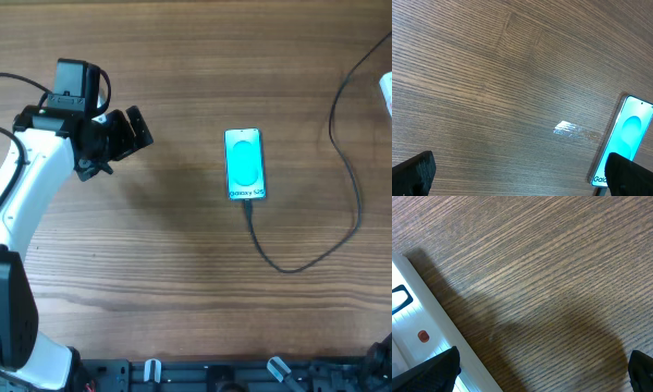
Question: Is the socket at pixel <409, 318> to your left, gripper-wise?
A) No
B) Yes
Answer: B)

